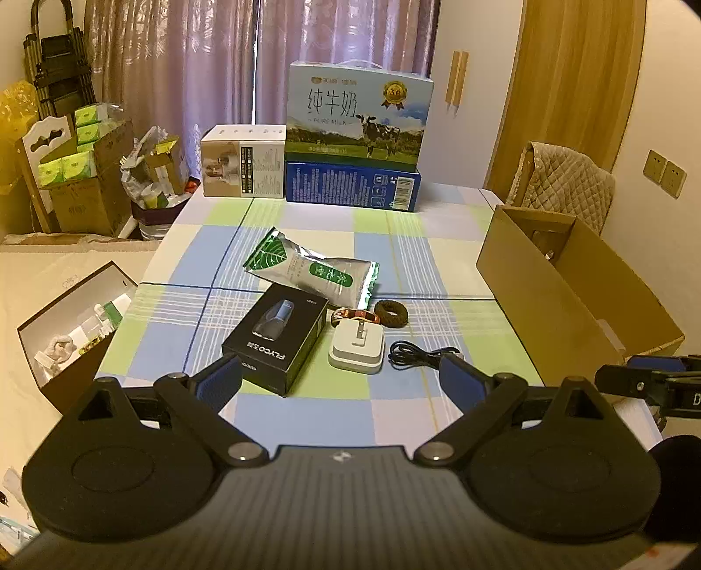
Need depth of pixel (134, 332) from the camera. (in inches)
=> Its depth is about 14.6 in.
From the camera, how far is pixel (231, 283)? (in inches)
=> 18.5 in from the camera.
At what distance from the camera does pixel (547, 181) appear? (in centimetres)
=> It's roughly 78.3 cm from the lens.
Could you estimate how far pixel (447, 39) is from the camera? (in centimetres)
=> It's 105.2 cm away.
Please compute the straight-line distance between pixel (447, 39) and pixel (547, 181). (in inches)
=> Around 31.0 in, point to point.
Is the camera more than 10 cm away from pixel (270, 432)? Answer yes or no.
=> Yes
